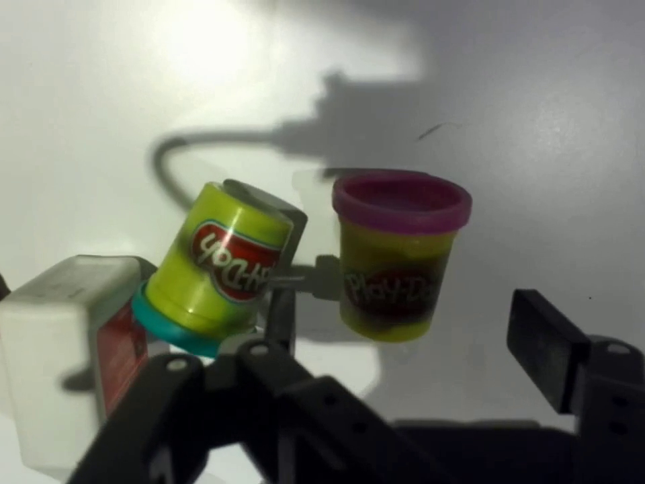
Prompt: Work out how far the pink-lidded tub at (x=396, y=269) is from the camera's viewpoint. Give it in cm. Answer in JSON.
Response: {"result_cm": 17.0}

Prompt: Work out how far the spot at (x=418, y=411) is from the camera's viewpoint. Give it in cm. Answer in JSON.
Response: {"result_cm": 24.4}

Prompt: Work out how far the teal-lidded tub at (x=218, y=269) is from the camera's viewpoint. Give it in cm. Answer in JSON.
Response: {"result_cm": 17.7}

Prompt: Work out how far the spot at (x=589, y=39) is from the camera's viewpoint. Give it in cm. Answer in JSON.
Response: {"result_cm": 19.2}

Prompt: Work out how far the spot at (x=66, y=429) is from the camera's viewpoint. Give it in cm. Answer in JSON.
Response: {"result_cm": 18.1}

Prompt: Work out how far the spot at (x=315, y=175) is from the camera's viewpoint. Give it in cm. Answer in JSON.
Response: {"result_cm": 20.9}

